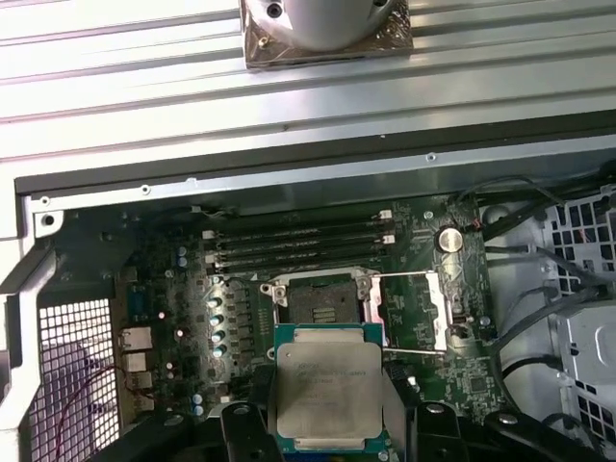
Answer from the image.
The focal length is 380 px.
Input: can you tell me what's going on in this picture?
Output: a gripper is holding a processor over a green motherboard inside an open metal computer case.
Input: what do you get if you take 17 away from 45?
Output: 45 minus 17 is 28.
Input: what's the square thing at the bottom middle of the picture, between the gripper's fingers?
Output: it's a computer processor with a silver metal top.
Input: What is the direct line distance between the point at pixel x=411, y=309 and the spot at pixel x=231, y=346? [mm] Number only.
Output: 156
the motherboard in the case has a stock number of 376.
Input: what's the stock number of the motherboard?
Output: it's 376.
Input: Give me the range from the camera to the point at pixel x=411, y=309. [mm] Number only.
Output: 323
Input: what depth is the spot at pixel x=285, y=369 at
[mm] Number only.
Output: 157
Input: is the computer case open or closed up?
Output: it's open, so you can see the board inside.
